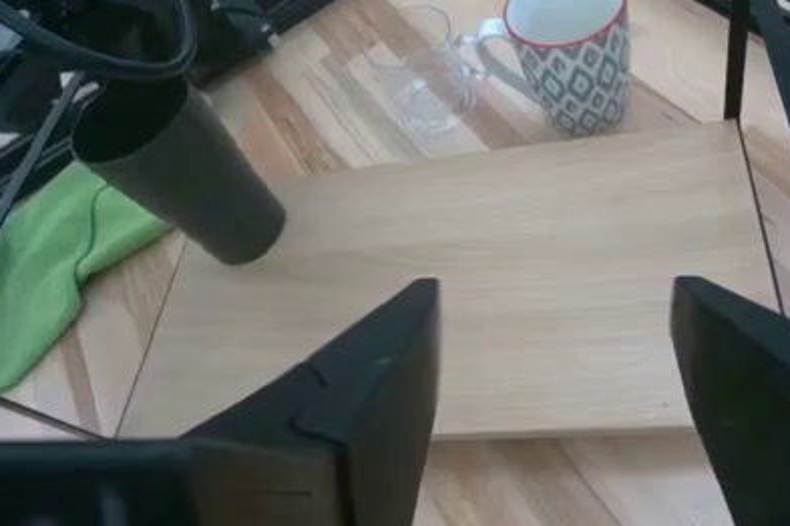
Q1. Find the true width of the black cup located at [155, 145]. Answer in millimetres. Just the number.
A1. 68

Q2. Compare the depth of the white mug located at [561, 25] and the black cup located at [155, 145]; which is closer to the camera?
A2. black cup

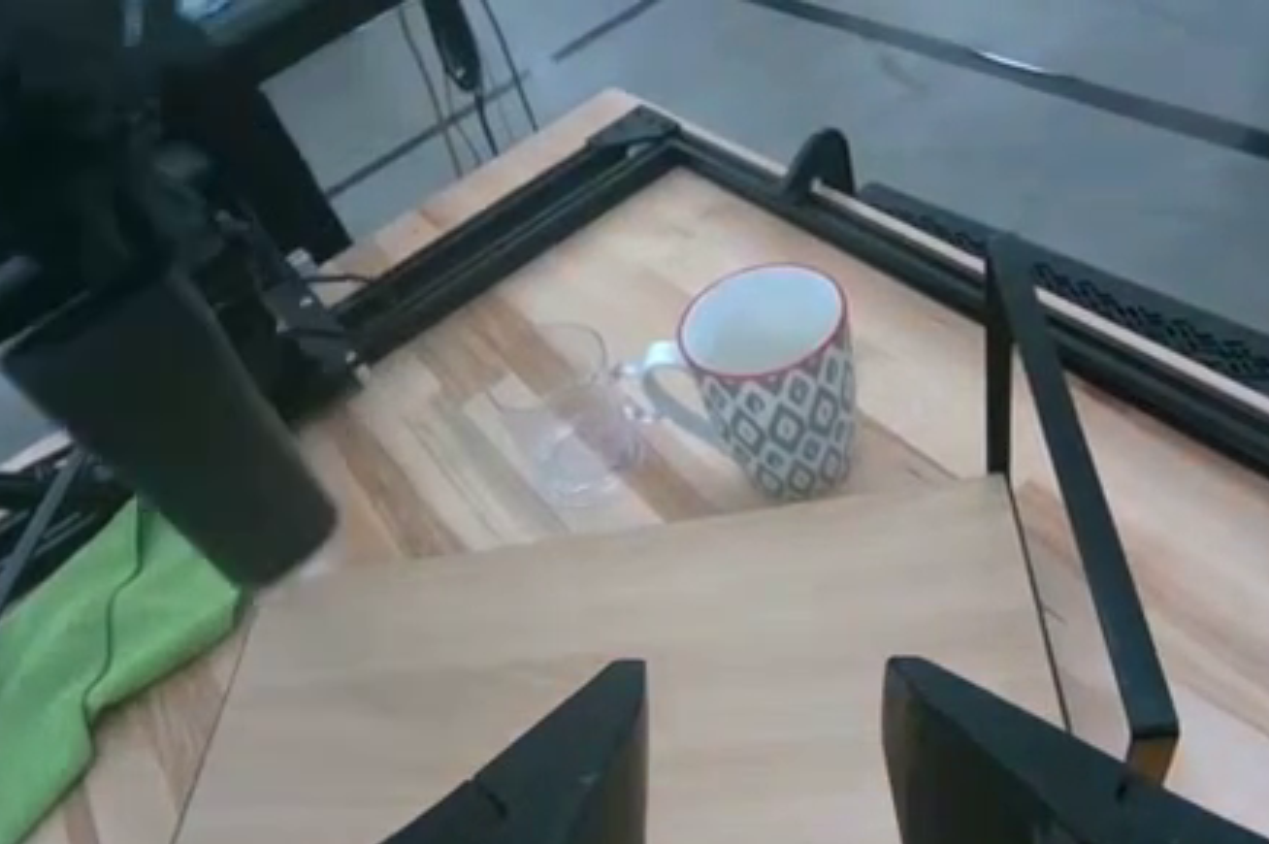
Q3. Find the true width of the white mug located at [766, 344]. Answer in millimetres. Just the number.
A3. 106

